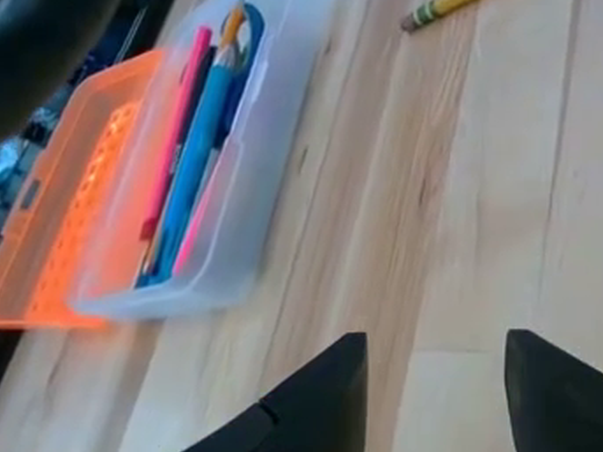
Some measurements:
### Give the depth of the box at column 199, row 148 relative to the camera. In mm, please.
About 331 mm

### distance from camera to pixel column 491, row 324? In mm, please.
About 171 mm

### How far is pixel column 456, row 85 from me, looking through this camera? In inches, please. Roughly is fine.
About 9 in

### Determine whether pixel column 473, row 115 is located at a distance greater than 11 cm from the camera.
Yes

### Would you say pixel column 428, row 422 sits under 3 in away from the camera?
No

